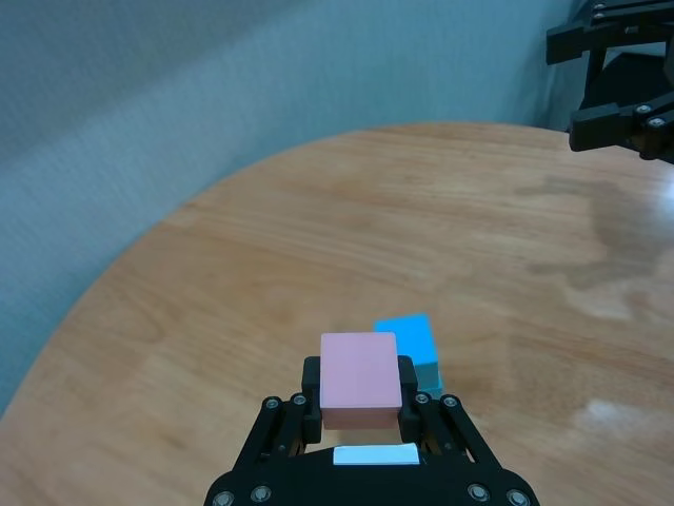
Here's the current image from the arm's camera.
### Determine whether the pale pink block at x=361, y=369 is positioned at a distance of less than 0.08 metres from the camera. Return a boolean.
false

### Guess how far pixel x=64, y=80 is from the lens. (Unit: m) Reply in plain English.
The distance between the lens and pixel x=64, y=80 is 0.314 metres.

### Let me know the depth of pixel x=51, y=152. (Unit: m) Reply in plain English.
From the lens, pixel x=51, y=152 is about 0.327 metres away.

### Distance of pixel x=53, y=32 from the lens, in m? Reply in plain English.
Relative to the camera, pixel x=53, y=32 sits at a depth of 0.298 metres.

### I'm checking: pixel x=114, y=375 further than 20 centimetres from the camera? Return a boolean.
true

